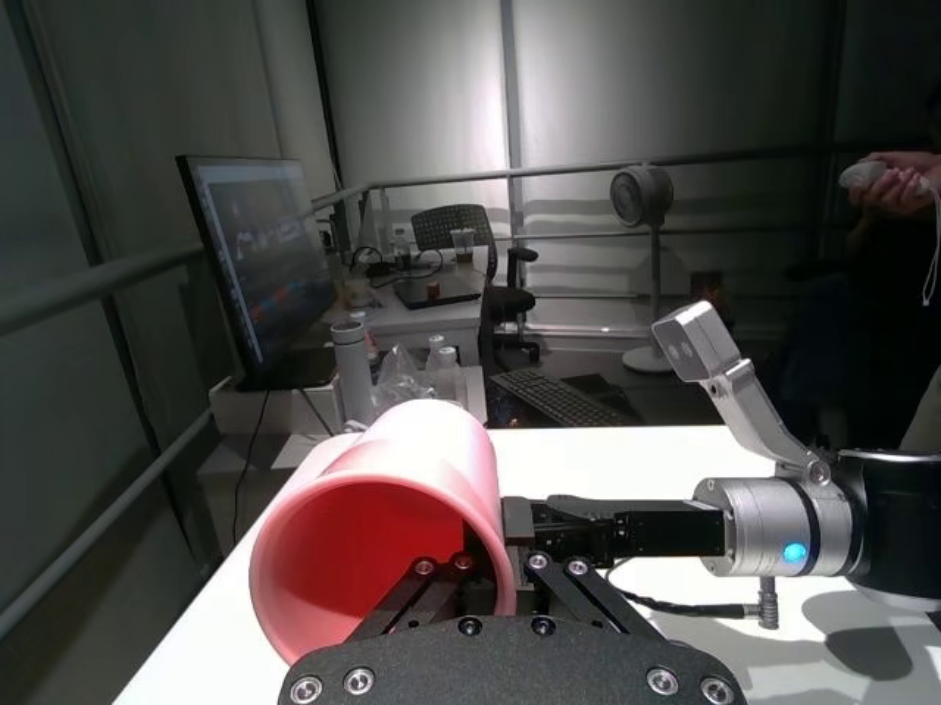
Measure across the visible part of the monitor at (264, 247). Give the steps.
Physical size ≈ 36.2 cm
Endpoints: (237, 158), (294, 341)
Size in pixels = √((294 − 237)² + (341 − 158)²) = 192 px
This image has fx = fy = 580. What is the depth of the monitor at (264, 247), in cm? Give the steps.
Depth = focal length × physical size / size in pixels = 580 × 36.2 / 192 = 109.4 cm
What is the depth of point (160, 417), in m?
1.384
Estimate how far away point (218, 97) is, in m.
1.921
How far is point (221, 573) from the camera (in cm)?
55.5
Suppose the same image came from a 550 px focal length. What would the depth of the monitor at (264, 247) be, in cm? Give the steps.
Depth = focal length × physical size / size in pixels = 550 × 36.2 / 192 = 103.7 cm
